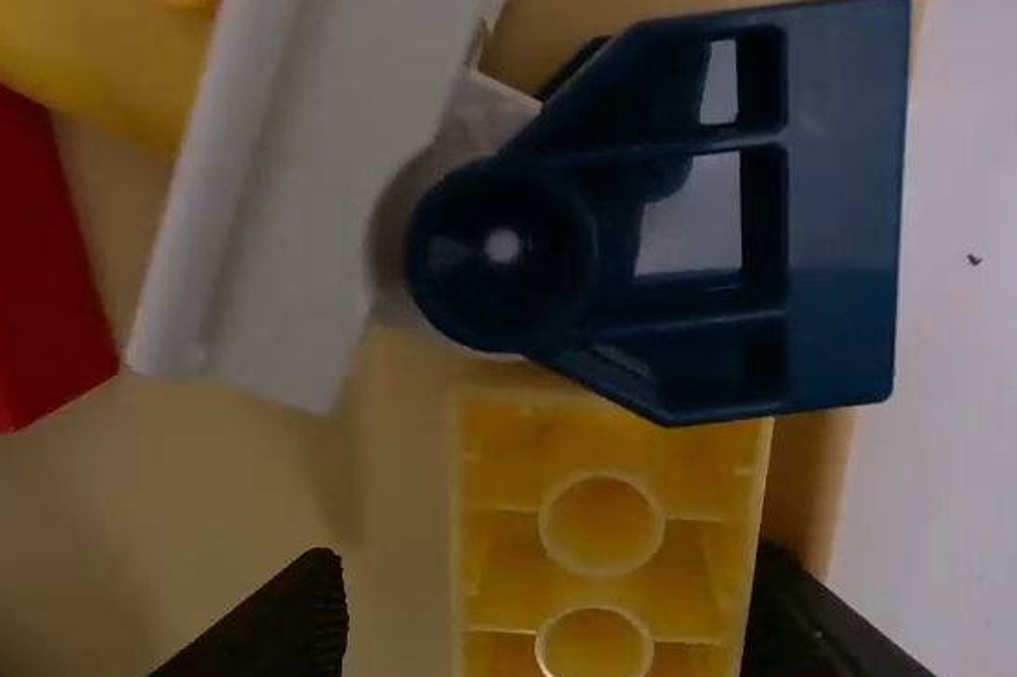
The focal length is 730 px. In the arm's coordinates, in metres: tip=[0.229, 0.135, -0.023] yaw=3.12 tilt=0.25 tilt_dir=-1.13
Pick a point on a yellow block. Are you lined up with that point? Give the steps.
Yellow block: at (603, 583)
Where the gripper would land: (539, 585)
Error right in the image ≈ 0.009 m
Error up in the image ≈ 0.009 m
Image right, in the arm's axes = (cos(yaw), sin(yaw)) = (cos(3.12), sin(3.12)) = (-1.000, 0.022)
Image up, in the arm's axes = (-sin(yaw), cos(yaw)) = (-0.022, -1.000)
Move = error right × image right + error up × image up = 0.009 × (-1.000, 0.022) + 0.009 × (-0.022, -1.000) = (-0.009, -0.009) m
Goal = tip + move = (0.229, 0.135) + (-0.009, -0.009) = (0.220, 0.126) m
Distance to move = √((-0.009)² + (-0.009)²) = 0.013 m
Lined up (within 0.02 m)? 0.013 < 0.02, so yes
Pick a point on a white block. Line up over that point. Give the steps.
White block: at (326, 115)
Where the gripper would land: (539, 585)
Error right in the image ≈ -0.011 m
Error up in the image ≈ 0.059 m
Image right, in the arm's axes = (cos(yaw), sin(yaw)) = (cos(3.12), sin(3.12)) = (-1.000, 0.022)
Image up, in the arm's axes = (-sin(yaw), cos(yaw)) = (-0.022, -1.000)
Move = error right × image right + error up × image up = -0.011 × (-1.000, 0.022) + 0.059 × (-0.022, -1.000) = (0.010, -0.059) m
Goal = tip + move = (0.229, 0.135) + (0.010, -0.059) = (0.239, 0.076) m
Distance to move = √(0.010² + (-0.059)²) = 0.060 m
Lined up already (within 0.02 m)? 0.060 ≥ 0.02, so no
